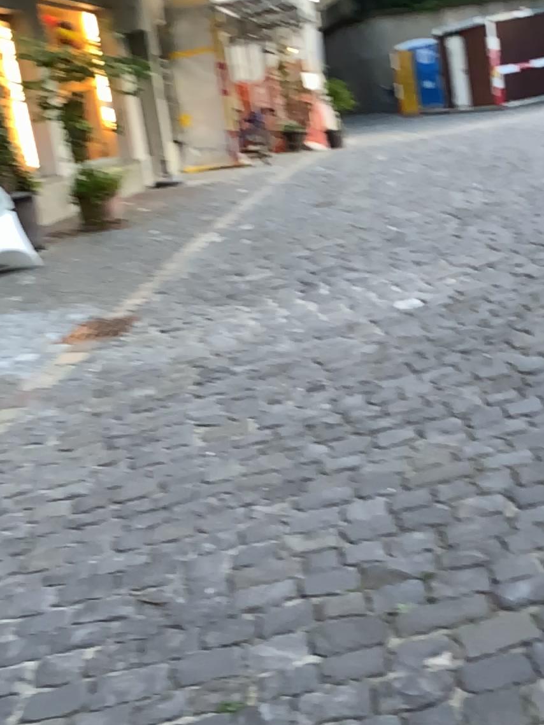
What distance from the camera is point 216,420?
387 centimetres

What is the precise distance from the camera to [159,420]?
4020 millimetres

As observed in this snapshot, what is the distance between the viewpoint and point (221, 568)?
2737 millimetres

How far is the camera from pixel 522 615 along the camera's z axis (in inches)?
85.9

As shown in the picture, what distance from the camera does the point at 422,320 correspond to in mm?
4525

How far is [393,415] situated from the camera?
3.48 metres

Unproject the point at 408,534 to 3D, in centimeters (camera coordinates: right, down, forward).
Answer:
(36, 45, 266)

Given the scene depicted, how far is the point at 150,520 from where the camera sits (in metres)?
3.14

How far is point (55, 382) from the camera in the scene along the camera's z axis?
4853mm

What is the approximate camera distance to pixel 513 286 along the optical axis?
186 inches
